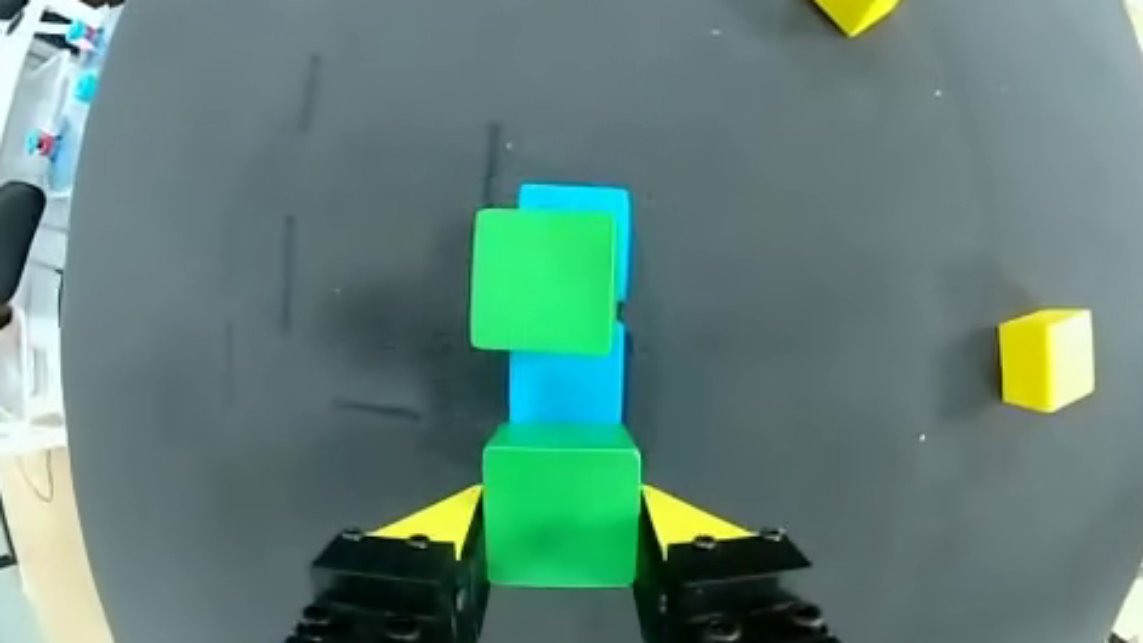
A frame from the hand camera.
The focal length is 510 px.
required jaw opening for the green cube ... 3.0 cm
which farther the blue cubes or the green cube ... the blue cubes
